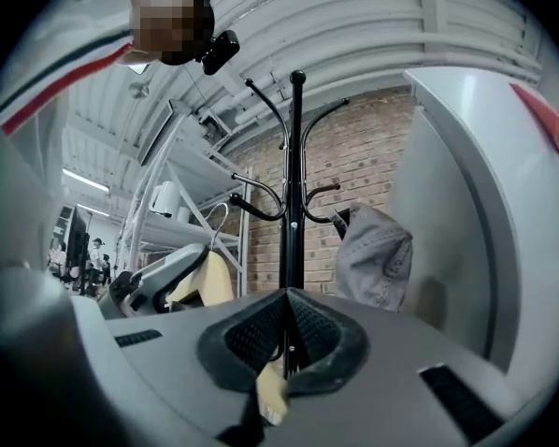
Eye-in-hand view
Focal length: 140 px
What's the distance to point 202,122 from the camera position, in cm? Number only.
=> 113.8
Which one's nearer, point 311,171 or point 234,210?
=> point 311,171
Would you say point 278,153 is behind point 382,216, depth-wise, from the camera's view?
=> Yes
